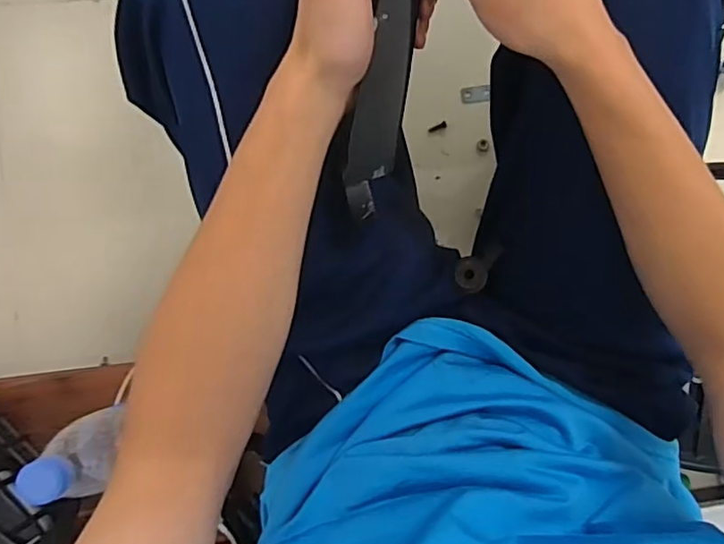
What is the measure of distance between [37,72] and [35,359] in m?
0.391

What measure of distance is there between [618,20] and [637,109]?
7.4 centimetres

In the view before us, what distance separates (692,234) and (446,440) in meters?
0.213

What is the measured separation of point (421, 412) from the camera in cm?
42.5

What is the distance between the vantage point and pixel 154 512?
0.310 m

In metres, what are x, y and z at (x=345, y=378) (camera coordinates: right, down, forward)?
(-0.009, 0.080, 0.439)

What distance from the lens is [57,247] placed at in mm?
896

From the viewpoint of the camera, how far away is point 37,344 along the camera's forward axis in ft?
2.895

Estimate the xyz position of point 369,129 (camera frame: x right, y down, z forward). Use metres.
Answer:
(0.007, -0.083, 0.336)

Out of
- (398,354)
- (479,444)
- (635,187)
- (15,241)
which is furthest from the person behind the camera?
(15,241)

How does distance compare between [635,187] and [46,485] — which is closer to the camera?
[635,187]

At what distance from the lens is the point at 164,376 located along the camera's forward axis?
335 millimetres

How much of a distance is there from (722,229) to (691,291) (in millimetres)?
42

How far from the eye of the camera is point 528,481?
0.368m

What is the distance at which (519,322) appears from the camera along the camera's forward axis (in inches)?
18.37

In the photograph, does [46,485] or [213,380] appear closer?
[213,380]

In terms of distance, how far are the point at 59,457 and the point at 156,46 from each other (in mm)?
305

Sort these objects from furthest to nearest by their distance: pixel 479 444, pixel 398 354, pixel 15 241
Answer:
pixel 15 241, pixel 398 354, pixel 479 444

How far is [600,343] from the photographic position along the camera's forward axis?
0.442m

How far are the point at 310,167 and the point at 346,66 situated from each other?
61mm

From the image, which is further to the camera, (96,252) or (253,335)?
(96,252)

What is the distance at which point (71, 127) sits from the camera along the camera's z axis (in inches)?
35.31

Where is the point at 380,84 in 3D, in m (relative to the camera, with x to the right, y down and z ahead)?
(0.013, -0.106, 0.327)
